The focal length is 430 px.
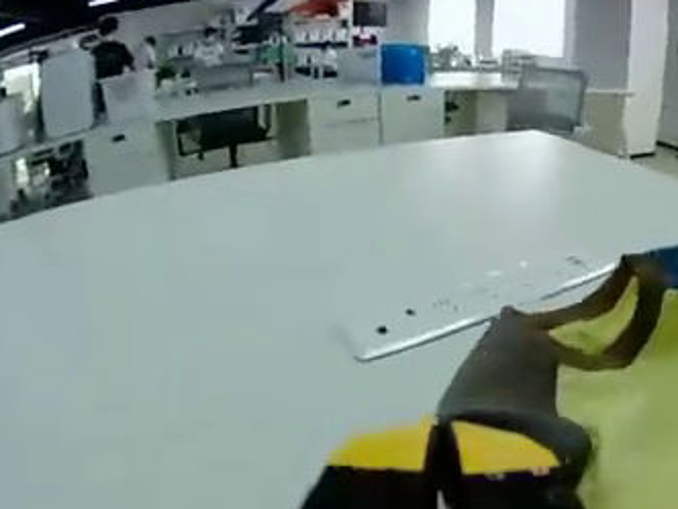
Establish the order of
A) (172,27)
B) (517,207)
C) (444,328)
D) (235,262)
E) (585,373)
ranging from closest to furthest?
(585,373)
(444,328)
(235,262)
(517,207)
(172,27)

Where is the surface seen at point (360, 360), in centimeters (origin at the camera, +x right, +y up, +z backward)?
(1.4, -8.0, -32.0)

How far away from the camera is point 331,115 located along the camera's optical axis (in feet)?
7.214

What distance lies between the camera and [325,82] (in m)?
2.678

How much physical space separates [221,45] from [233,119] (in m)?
3.026

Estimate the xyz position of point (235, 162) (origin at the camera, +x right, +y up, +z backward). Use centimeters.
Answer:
(-78.5, 66.6, -310.2)

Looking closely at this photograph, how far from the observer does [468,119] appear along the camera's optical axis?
3.161 m

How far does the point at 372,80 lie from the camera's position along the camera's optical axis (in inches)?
104.70

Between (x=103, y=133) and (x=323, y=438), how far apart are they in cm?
205.2

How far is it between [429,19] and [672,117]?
13.742ft

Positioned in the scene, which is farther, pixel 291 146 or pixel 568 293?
pixel 291 146

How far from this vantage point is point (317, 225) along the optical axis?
55.5 cm

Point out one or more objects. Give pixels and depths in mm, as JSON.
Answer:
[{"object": "bench stand white pillars", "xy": [623, 29], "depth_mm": 3051}, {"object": "long thin white strip", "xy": [470, 305], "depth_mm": 368}]

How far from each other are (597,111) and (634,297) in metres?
3.859

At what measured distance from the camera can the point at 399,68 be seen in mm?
2494

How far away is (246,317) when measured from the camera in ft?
1.256

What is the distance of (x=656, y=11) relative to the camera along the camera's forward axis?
115.95 inches

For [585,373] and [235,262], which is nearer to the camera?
[585,373]
